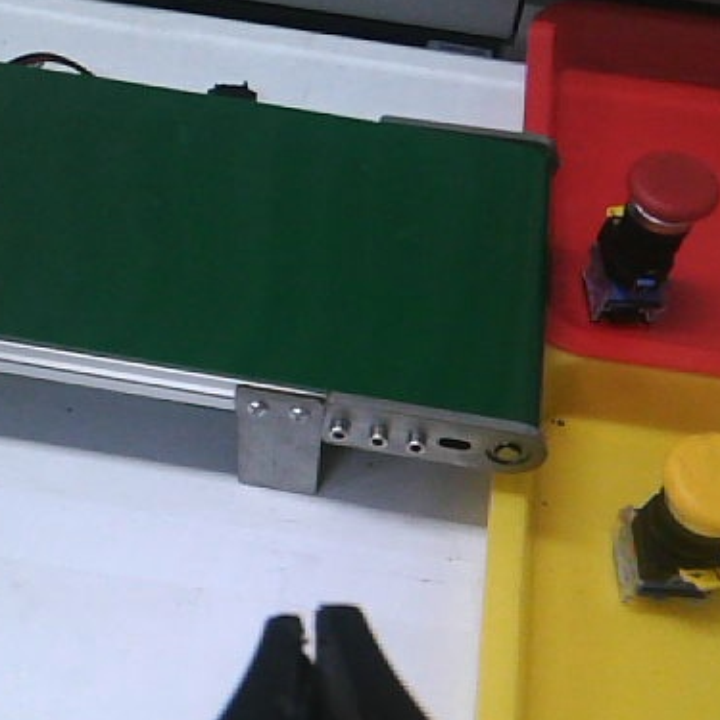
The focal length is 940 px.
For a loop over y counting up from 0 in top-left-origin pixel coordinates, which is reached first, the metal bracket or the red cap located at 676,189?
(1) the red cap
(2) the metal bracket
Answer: 1
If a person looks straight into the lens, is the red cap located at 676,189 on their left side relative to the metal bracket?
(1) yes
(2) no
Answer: 1
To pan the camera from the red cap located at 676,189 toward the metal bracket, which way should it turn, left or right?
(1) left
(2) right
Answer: 1
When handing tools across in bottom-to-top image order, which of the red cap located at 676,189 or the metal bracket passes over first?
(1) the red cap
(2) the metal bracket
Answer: 2
